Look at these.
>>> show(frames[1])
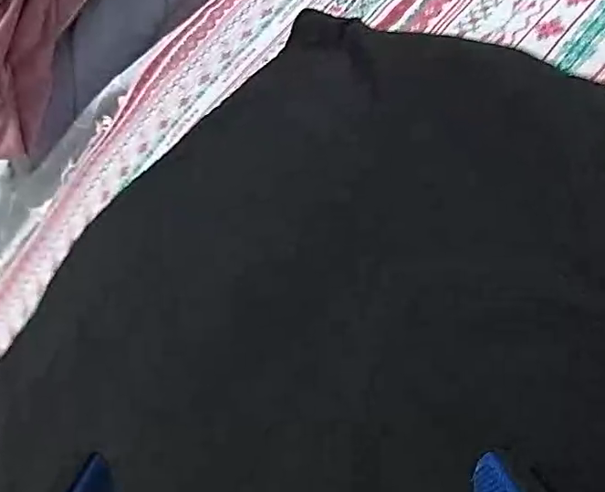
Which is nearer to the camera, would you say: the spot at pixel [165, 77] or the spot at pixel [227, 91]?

the spot at pixel [227, 91]

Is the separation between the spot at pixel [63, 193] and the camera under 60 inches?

yes

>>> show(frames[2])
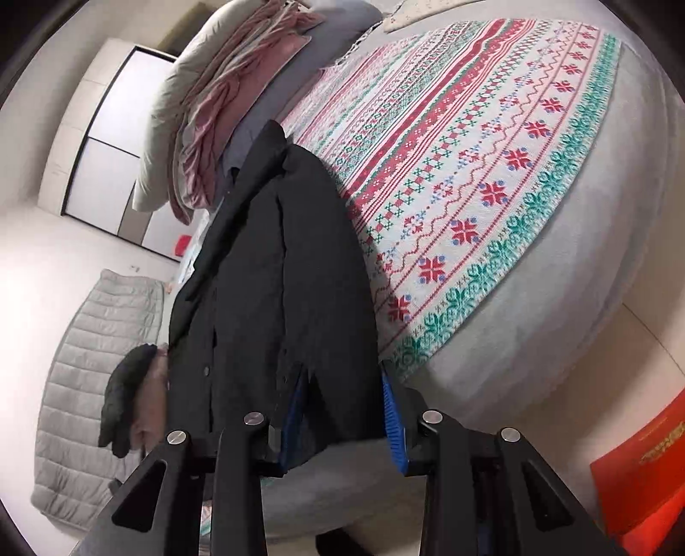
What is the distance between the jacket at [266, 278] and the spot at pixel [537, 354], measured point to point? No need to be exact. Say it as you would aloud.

nine inches

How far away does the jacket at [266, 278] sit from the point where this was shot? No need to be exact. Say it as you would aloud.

ten inches

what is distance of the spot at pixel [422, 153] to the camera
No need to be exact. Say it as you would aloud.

seven inches

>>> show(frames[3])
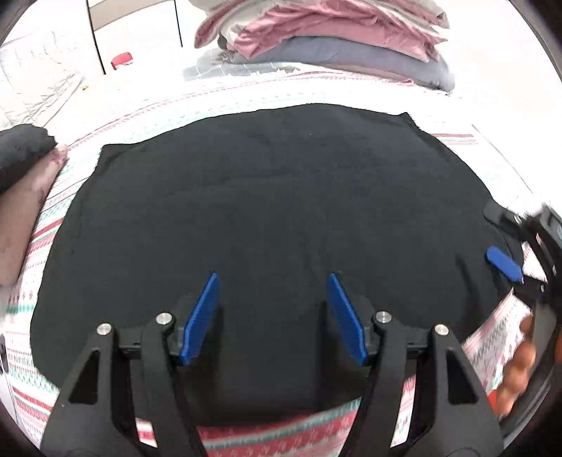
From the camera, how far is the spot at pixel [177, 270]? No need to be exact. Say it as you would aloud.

seven inches

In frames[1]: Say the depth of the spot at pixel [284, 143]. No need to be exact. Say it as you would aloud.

twelve inches

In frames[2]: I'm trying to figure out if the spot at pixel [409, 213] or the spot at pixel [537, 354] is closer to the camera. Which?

the spot at pixel [537, 354]

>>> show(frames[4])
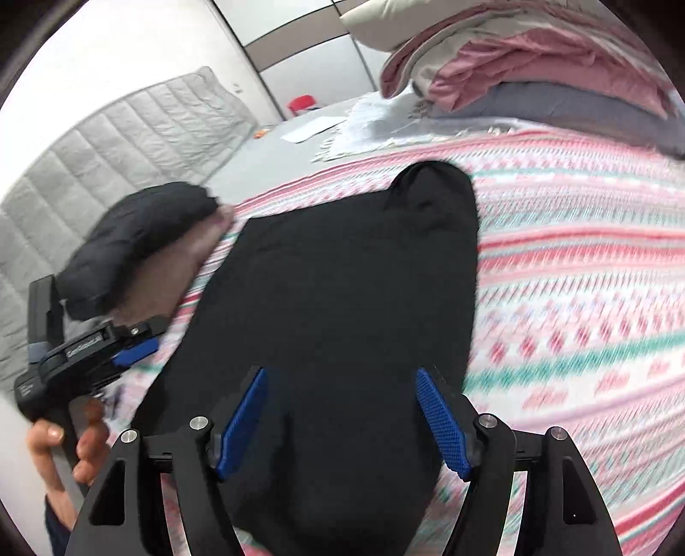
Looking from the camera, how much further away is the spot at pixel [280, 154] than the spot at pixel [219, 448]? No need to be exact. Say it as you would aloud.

twenty-eight inches

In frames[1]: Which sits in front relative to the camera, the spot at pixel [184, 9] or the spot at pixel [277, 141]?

the spot at pixel [277, 141]

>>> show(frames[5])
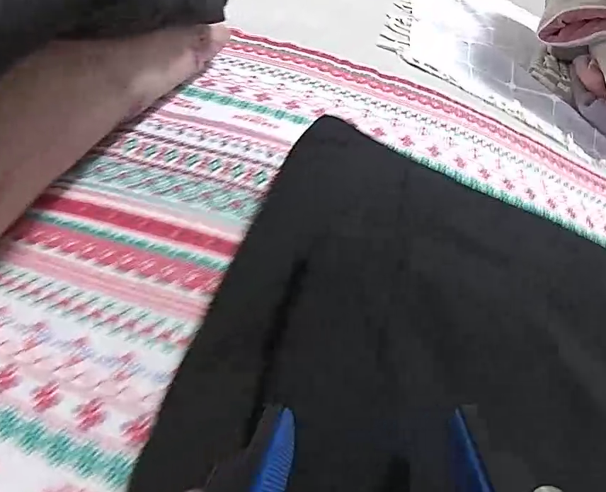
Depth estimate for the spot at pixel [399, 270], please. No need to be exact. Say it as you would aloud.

ten inches

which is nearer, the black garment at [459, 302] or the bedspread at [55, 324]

the bedspread

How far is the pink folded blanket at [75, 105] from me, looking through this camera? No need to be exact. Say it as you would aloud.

nine inches

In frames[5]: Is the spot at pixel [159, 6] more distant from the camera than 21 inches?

no

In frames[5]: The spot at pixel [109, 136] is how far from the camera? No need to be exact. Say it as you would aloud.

twelve inches

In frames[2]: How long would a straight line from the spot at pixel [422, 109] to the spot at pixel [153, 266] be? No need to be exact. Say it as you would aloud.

one hundred two inches

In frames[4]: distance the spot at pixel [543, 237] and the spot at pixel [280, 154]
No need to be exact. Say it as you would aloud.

thirty-one inches

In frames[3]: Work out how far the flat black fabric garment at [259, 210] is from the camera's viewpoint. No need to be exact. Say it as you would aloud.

eight inches

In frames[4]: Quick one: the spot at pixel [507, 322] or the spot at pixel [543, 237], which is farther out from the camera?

the spot at pixel [543, 237]

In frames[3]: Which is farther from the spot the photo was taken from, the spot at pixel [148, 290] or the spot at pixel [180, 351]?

the spot at pixel [148, 290]

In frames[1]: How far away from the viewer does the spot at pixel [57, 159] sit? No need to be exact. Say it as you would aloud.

twenty-six inches

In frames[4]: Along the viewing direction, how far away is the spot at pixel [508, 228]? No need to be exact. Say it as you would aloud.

ten inches

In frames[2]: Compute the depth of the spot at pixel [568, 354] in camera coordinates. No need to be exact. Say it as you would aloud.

three inches

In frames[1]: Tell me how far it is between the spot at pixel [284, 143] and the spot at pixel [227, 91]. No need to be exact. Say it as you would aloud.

seven inches

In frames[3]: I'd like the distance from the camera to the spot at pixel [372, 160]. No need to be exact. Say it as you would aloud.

nine inches

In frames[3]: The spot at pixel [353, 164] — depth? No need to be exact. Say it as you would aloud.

nine inches

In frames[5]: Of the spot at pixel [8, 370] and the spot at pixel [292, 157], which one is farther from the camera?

the spot at pixel [292, 157]

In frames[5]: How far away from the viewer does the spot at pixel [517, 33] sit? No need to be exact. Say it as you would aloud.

thirty-two inches

